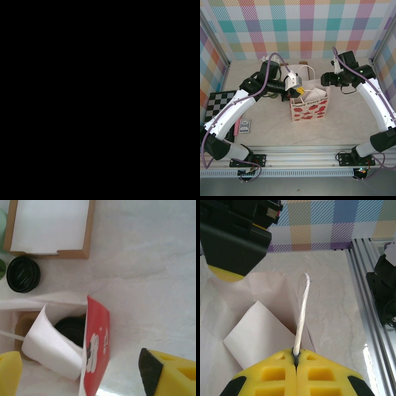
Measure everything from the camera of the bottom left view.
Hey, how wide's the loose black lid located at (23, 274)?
Around 8.9 centimeters.
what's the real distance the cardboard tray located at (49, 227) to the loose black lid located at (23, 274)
Around 13.4 centimeters.
